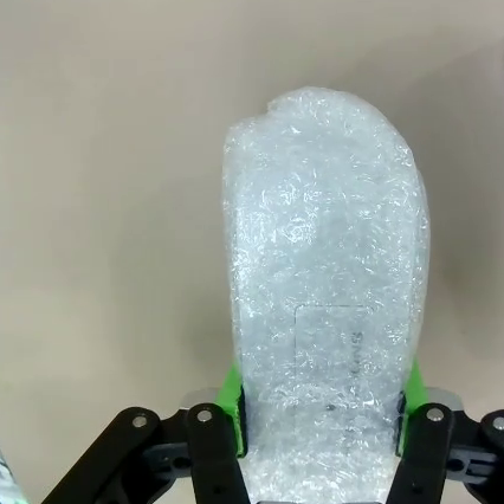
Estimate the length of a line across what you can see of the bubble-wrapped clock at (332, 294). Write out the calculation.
Physical size: about 5.1 cm
Edges: (230, 302), (425, 288)
Size in the image = sqrt((425 - 230)^2 + (302 - 288)^2) = 196 px
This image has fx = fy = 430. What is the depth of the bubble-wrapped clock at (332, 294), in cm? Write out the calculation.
Distance from the camera = focal length * physical size / size in the image = 430 * 5.1 / 196 = 11.2 cm
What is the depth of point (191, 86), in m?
0.171
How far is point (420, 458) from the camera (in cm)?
8.2
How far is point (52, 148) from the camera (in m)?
0.184
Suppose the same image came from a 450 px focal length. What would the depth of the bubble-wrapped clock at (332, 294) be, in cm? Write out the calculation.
Distance from the camera = focal length * physical size / size in the image = 450 * 5.1 / 196 = 11.7 cm
